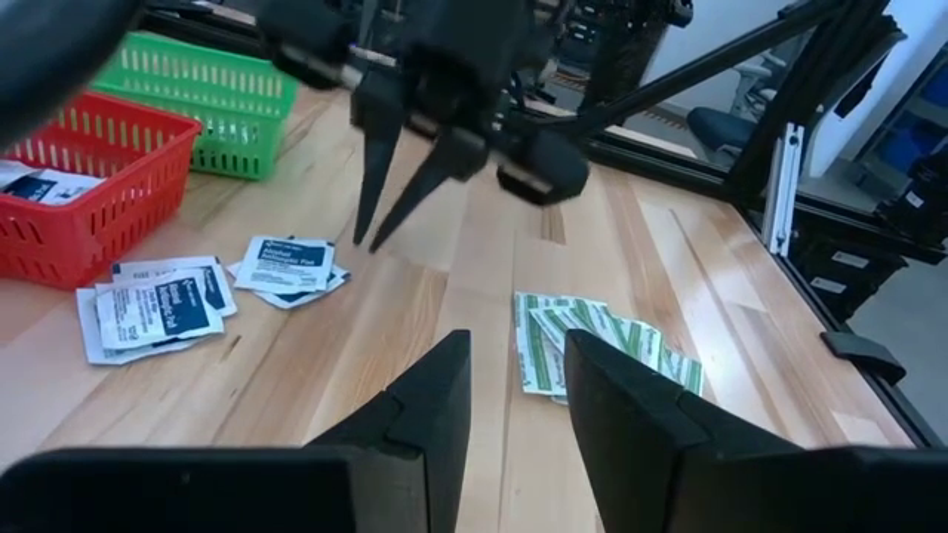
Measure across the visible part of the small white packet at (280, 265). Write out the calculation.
Real size: about 5.0 cm
Opposite edges: (241, 263), (330, 269)
Apparent size = sqrt((330 - 241)^2 + (269 - 263)^2) = 89 px
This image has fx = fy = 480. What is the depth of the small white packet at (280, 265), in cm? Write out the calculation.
Distance from the camera = focal length * real size / apparent size = 480 * 5.0 / 89 = 27.0 cm
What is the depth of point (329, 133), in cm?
44.6
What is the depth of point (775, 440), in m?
0.060
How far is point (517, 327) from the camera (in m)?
0.296
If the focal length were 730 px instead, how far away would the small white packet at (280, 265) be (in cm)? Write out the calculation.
Distance from the camera = focal length * real size / apparent size = 730 * 5.0 / 89 = 41.0 cm
